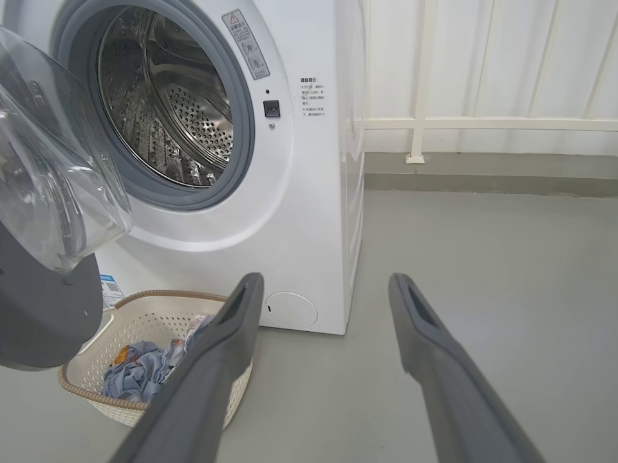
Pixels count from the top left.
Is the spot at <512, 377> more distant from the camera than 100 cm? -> no
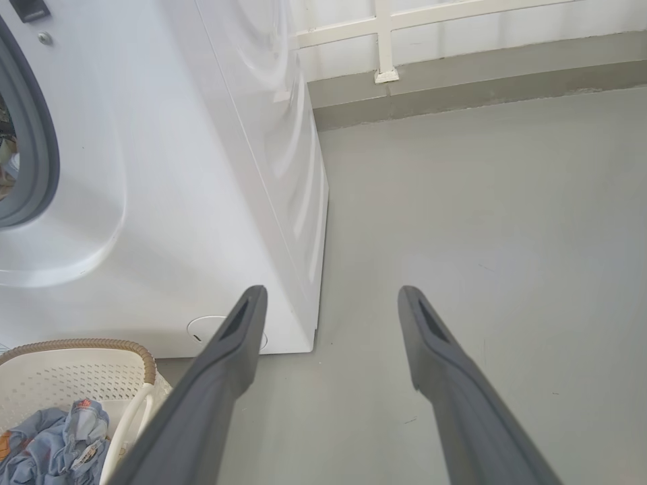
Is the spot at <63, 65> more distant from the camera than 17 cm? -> yes
